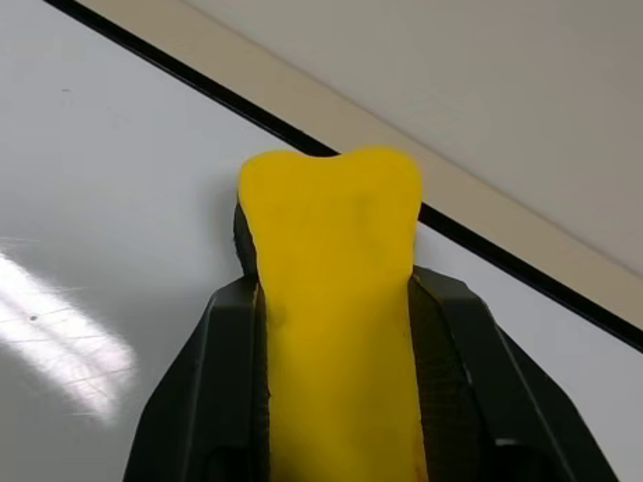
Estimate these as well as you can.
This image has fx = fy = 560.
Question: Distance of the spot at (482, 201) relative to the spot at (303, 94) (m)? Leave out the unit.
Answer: 0.047

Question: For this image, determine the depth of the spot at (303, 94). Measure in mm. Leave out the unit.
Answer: 126

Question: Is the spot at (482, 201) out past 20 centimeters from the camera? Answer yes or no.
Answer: no

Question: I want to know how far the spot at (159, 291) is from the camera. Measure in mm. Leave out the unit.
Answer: 107

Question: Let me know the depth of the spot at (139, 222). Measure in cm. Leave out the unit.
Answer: 11.0

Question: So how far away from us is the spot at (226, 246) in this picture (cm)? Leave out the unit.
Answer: 11.2

